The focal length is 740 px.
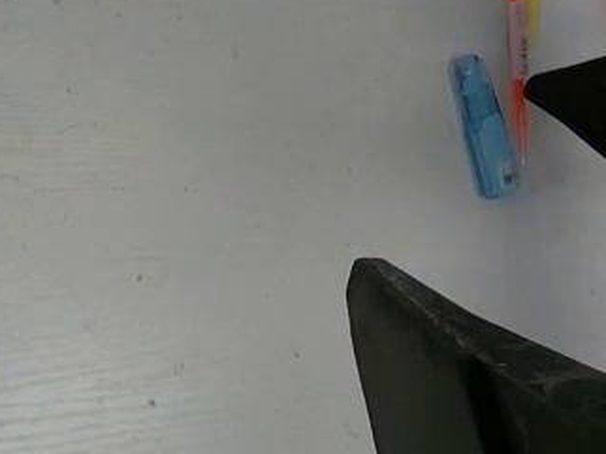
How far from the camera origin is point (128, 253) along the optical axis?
317 millimetres

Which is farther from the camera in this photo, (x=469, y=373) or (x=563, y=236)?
(x=563, y=236)

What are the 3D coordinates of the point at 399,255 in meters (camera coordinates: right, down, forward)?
(0.051, 0.015, 0.419)

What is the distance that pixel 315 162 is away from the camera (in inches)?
15.07

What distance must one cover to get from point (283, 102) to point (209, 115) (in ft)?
0.144

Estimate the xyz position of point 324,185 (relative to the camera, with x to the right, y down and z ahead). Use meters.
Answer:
(0.010, -0.021, 0.386)

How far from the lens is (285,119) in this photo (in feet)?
1.217

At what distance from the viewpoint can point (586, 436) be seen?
7.1 centimetres

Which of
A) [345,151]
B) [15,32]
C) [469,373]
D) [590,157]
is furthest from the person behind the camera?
[590,157]

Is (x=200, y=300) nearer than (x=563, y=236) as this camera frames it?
Yes

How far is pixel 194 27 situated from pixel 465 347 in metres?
0.270

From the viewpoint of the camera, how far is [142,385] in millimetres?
321

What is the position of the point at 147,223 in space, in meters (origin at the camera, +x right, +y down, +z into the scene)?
(-0.069, -0.002, 0.323)

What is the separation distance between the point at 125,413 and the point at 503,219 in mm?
264

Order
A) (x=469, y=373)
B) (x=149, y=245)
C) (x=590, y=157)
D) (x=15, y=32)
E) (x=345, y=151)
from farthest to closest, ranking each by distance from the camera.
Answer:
(x=590, y=157) → (x=345, y=151) → (x=149, y=245) → (x=15, y=32) → (x=469, y=373)

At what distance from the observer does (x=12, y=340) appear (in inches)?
11.20

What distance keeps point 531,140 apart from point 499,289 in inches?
3.83

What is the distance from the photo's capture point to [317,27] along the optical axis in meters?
0.385

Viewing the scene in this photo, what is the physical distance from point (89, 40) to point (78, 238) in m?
0.086

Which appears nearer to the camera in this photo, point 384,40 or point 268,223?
point 268,223

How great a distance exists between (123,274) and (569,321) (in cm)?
31.5

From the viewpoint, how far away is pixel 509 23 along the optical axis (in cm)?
47.8

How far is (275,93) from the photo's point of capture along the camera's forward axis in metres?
0.368
